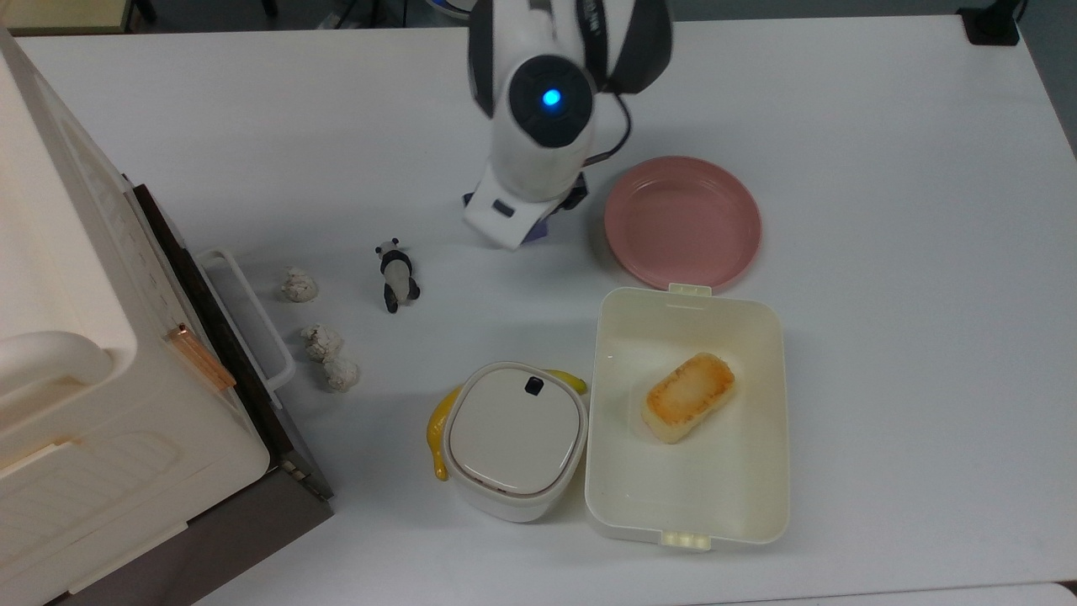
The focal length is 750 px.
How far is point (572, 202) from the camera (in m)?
0.87
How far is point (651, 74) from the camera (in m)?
0.66
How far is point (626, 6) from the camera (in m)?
0.63
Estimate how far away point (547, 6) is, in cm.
62.8
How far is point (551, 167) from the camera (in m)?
0.62
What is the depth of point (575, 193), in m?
0.85
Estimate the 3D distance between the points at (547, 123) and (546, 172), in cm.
5.4
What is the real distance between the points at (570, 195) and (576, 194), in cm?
1.0
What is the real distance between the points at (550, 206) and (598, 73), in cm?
13.3
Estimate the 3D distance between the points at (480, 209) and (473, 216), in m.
0.01
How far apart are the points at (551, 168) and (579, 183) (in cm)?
22.3
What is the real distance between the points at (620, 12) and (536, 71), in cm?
10.8
